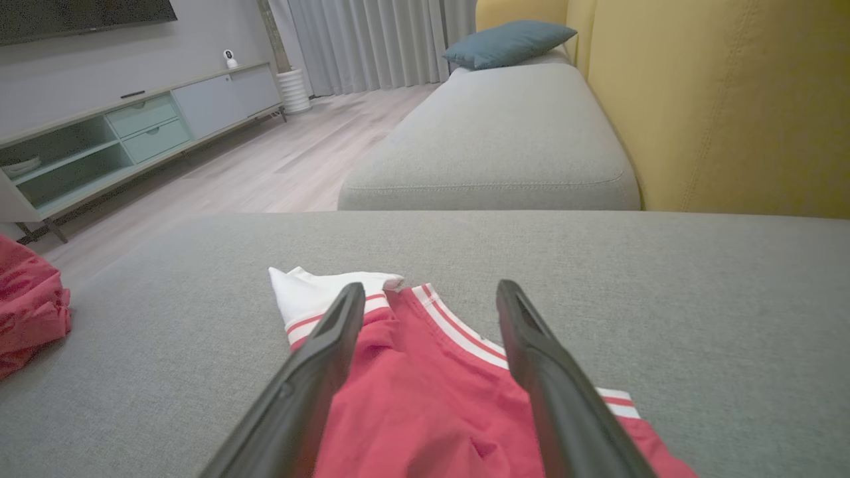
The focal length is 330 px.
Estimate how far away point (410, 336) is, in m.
0.241
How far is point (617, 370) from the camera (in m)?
0.204
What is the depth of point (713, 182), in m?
0.416
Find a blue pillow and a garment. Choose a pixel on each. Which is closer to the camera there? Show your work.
Blue pillow: pixel (514, 42), depth ≈ 139.3 cm
Garment: pixel (429, 417), depth ≈ 14.1 cm
Comparison: 14.1 < 139.3
Closer to the camera: garment
